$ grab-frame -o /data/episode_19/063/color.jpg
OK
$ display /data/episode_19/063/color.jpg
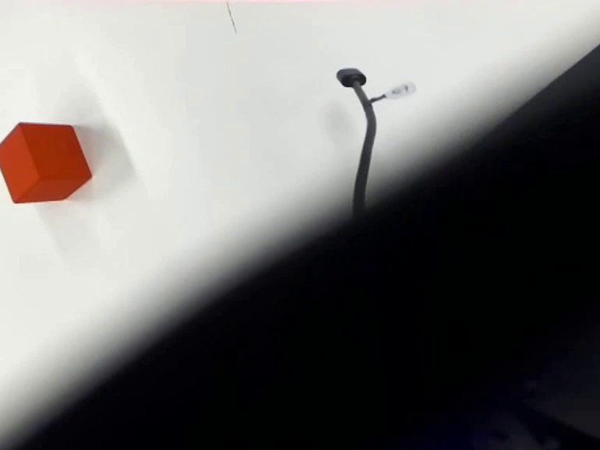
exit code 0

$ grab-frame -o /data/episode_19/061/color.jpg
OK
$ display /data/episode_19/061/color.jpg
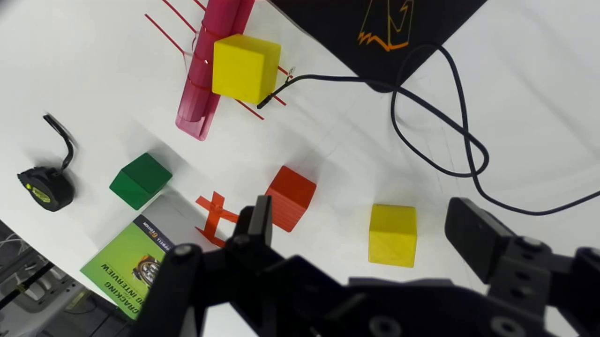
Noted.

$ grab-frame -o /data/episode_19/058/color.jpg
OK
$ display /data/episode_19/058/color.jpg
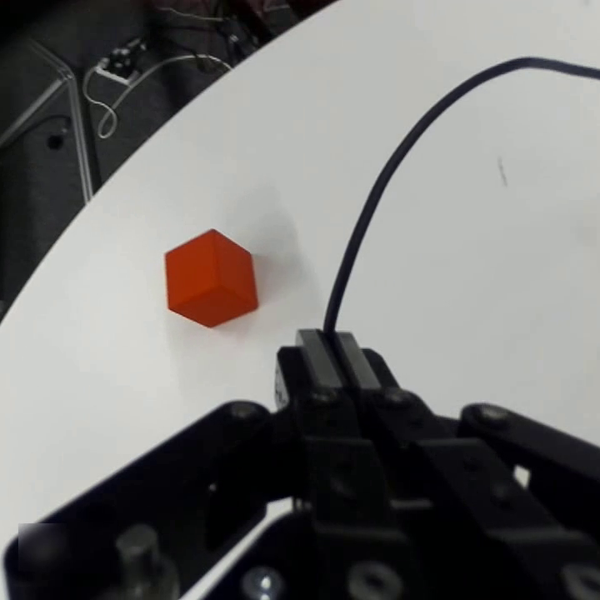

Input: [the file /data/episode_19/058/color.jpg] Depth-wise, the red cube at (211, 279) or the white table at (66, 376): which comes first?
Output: Of the red cube at (211, 279) and the white table at (66, 376), the camera is closer to the red cube.
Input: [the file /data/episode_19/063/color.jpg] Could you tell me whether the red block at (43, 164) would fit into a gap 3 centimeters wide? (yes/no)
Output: No.
